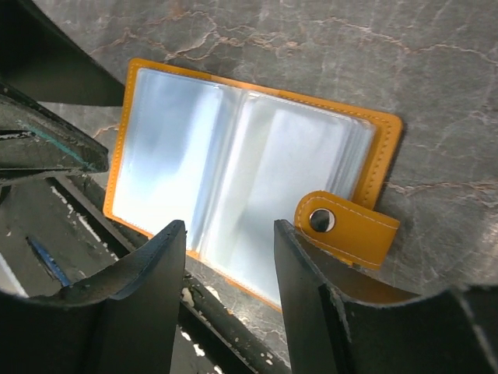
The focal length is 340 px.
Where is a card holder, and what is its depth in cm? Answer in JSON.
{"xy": [230, 146], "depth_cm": 17.3}
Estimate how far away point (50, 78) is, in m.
0.206
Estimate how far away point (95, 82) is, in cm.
21.1
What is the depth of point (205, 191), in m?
0.183
